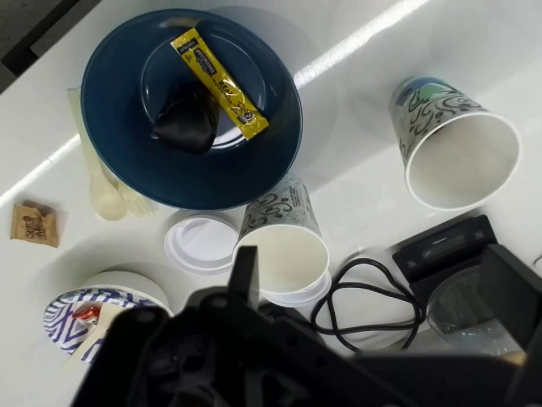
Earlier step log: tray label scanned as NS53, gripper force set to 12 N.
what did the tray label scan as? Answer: The tray label scanned as NS53.
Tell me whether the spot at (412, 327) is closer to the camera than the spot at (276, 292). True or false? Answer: False.
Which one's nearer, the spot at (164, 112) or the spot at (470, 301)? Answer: The spot at (164, 112).
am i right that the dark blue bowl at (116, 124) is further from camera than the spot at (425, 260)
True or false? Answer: False.
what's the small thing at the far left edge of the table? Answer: A small brown packet
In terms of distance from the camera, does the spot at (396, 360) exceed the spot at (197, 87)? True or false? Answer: False.
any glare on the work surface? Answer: Yes, a bright streak of reflected light runs diagonally across the white surface.
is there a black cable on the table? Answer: Yes, a looped black cable is lying on the table.
